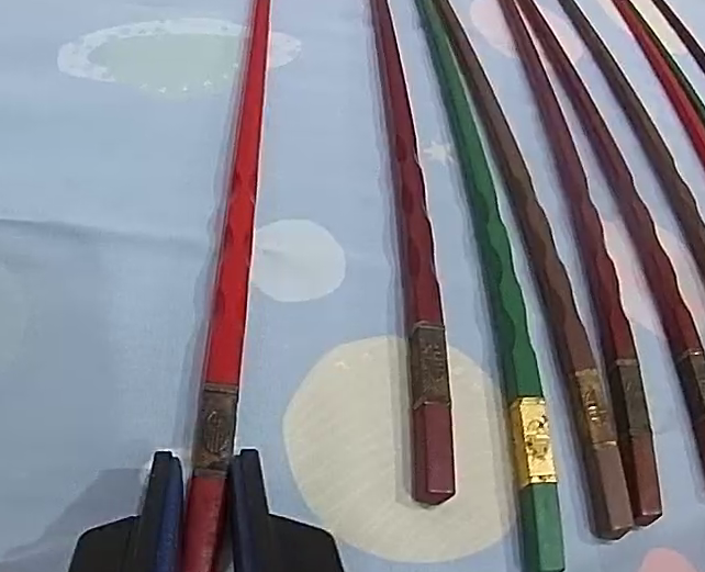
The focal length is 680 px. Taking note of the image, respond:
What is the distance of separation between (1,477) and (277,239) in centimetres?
8.4

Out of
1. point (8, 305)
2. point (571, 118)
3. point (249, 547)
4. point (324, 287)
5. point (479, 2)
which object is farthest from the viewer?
point (479, 2)

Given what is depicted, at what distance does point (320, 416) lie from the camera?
5.47 inches

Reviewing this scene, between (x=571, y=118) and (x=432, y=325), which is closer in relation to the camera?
(x=432, y=325)

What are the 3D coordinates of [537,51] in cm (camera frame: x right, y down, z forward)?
(7.0, -8.3, 22.9)

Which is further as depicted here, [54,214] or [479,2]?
[479,2]

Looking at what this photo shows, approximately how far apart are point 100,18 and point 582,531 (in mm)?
202

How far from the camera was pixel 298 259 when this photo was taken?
16.0 centimetres

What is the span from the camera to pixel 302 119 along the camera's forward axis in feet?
0.613

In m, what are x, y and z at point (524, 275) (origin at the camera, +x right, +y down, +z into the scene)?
(0.045, -0.003, 0.173)

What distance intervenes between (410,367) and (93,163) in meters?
0.094

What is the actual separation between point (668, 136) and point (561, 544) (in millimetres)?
161

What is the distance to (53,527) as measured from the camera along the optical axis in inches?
4.42

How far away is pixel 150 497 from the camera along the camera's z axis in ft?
0.324

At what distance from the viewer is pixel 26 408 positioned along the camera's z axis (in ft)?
0.406

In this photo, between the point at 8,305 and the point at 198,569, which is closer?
the point at 198,569

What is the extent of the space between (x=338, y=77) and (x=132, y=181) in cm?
7.5

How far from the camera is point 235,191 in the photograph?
16.5 cm

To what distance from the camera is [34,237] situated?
14.6 cm

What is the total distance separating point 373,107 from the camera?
0.645 feet

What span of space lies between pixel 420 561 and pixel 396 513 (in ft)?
0.036

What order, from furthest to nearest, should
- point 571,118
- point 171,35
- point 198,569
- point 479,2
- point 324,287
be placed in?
point 479,2
point 571,118
point 171,35
point 324,287
point 198,569

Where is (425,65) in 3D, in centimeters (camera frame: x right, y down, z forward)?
(2.6, -7.2, 21.5)
